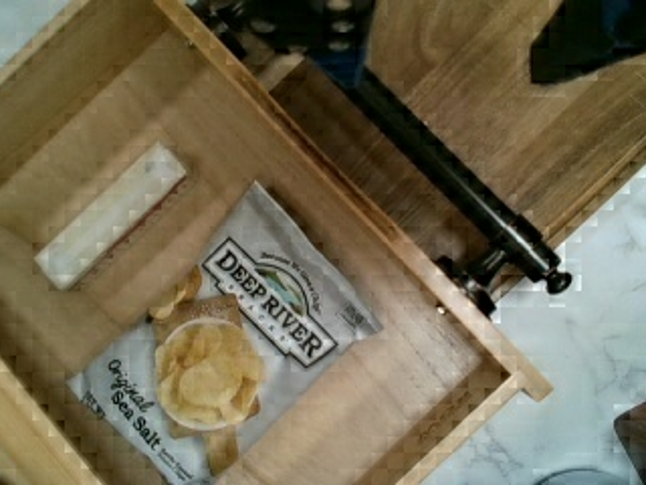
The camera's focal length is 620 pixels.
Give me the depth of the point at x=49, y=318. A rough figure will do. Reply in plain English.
Estimated at 18 in.
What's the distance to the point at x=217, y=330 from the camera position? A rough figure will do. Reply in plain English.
Roughly 16 in from the viewpoint.
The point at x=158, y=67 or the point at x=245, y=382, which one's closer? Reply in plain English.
It looks like the point at x=245, y=382 is nearer.
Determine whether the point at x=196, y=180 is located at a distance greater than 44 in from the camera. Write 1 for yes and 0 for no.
0
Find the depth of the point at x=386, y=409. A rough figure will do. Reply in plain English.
About 17 in from the camera.
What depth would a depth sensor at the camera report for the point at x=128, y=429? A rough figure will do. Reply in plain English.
The camera is 16 in from the point at x=128, y=429.
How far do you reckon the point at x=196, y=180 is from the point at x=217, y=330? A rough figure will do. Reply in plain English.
Roughly 4 in in a straight line.
